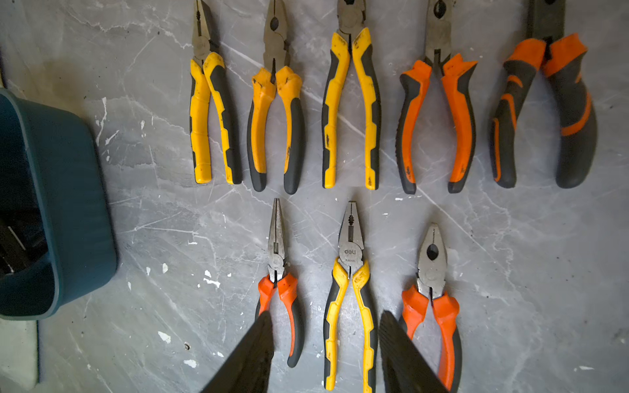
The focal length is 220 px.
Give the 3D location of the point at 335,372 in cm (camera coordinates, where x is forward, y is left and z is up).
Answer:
(22.2, -1.5, -16.4)

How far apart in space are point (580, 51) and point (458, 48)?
0.237 feet

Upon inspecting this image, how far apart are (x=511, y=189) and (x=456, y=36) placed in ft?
0.403

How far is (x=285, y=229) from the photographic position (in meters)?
0.232

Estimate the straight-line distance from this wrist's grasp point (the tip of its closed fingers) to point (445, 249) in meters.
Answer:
0.131

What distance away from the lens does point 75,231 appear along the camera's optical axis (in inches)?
10.13

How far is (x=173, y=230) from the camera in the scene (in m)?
0.272

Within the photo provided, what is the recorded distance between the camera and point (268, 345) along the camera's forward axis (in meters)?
0.091

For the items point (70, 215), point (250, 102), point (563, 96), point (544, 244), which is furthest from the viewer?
point (70, 215)

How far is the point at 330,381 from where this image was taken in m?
0.221

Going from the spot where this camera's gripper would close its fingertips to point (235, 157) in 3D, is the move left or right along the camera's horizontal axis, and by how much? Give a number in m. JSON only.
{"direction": "left", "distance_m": 0.088}

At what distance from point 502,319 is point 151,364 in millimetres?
419

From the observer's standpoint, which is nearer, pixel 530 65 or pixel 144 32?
pixel 530 65

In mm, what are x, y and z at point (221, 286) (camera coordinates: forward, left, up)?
(260, 117, -98)

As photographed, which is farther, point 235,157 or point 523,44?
point 235,157

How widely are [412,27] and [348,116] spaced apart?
0.084m

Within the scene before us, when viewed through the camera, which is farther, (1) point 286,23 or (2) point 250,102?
(2) point 250,102

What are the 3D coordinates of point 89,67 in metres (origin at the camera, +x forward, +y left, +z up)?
(0.286, 0.300, 0.157)

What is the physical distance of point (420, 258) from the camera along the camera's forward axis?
0.600 ft

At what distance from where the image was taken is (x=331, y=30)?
20.3 centimetres

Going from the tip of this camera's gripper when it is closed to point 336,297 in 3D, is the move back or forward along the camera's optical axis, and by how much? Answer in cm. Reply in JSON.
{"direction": "forward", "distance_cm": 11.3}

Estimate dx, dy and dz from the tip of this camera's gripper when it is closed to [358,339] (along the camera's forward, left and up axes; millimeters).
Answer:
(128, -38, -83)

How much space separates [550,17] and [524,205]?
12.4 centimetres

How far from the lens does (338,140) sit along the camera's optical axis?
20.9 cm

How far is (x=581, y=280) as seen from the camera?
0.555 ft

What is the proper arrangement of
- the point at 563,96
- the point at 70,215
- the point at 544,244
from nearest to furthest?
1. the point at 563,96
2. the point at 544,244
3. the point at 70,215

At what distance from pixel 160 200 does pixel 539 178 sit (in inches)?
15.04
